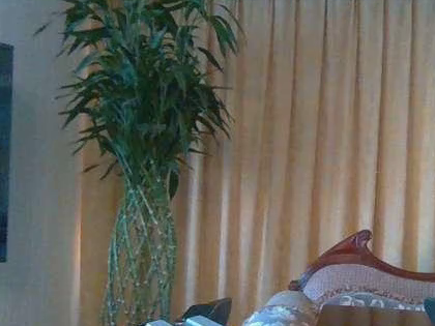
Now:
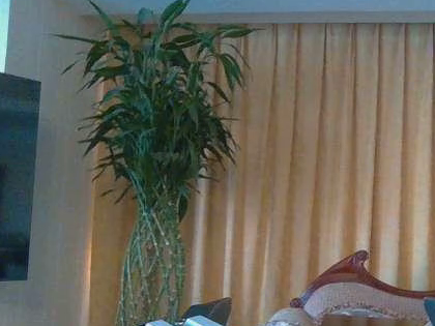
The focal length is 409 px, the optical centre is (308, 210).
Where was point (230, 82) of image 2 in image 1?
[223, 48]
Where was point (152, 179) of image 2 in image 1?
[139, 154]
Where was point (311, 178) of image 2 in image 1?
[311, 153]
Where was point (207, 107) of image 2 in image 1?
[198, 75]
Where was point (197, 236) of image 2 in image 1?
[191, 215]
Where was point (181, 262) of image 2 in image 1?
[172, 242]
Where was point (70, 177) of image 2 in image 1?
[55, 152]
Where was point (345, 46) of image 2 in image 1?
[347, 9]
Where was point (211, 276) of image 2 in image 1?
[206, 257]
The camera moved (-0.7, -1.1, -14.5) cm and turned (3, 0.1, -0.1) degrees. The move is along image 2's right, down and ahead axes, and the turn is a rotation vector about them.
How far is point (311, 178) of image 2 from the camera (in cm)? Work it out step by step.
Match in image 1: (311, 153)
Lens distortion: small
Without the rotation = (311, 153) rotated by (-3, -0.1, 0.1) degrees = (310, 175)
Disparity in y = 175 - 178 = -3 px, too small to triangulate
Depth ≈ 262.1 cm
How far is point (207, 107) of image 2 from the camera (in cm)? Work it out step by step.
Match in image 1: (198, 75)
Lens distortion: small
Without the rotation = (198, 75) rotated by (-3, -0.1, 0.1) degrees = (199, 98)
Disparity in y = 98 - 107 = -9 px, too small to triangulate
Depth ≈ 214.8 cm
